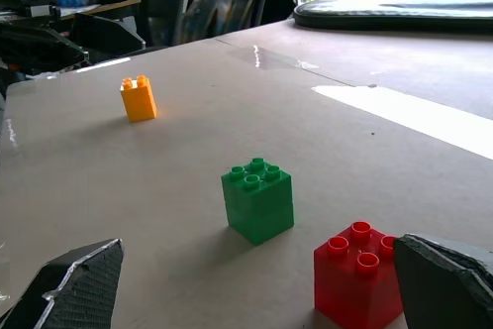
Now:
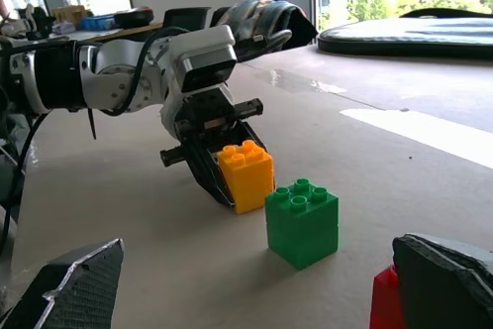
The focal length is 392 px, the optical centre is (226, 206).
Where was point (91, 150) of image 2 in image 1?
[64, 132]
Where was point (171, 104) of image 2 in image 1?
moved
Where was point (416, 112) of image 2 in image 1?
[384, 88]
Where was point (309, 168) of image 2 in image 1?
[274, 147]
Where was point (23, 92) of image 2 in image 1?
moved
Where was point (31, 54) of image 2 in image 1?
moved
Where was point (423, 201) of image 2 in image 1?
[379, 176]
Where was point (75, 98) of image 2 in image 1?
moved
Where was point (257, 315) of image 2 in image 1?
[214, 289]
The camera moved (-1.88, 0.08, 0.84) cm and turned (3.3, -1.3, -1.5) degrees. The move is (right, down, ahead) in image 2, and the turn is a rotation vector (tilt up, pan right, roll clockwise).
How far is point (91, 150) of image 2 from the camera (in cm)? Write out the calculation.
Same point in image 1: (64, 132)
Lens distortion: small
Without the rotation = (64, 132) rotated by (-3.3, 1.3, 1.5) degrees = (77, 152)
Shift in x = 77 - 91 = -14 px
Pixels from centre = 77 - 226 = -149 px
Depth = (focal length · move right - pixels from centre · move ahead) / shift = (392 · (-1.88) - (-149) · 0.84) / (-14) = (-736.96 - (-125.16)) / (-14) = -611.8 / (-14) = 43.7 cm
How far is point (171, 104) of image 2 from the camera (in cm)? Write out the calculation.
Same point in image 1: it moved, so can't triangulate
Depth by eye ≈ 32.3 cm
